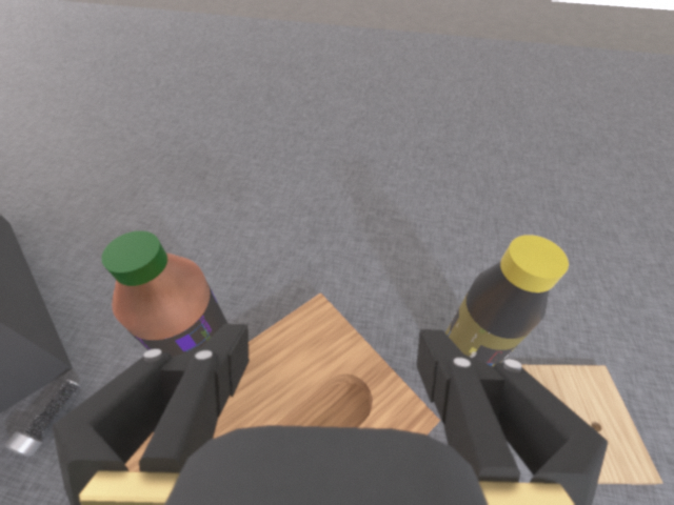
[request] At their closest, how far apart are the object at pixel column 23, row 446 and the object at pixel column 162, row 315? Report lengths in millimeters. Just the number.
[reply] 60
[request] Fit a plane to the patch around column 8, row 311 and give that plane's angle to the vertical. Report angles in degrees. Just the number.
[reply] 0
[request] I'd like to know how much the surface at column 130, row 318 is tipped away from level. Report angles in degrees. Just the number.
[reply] 60
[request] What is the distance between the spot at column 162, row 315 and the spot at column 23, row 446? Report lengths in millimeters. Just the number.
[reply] 146
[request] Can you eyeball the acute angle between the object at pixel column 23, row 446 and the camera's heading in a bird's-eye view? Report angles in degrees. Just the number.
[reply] 19
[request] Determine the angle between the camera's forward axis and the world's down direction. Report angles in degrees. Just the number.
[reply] 39
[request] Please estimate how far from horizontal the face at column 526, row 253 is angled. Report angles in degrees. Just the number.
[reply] 0
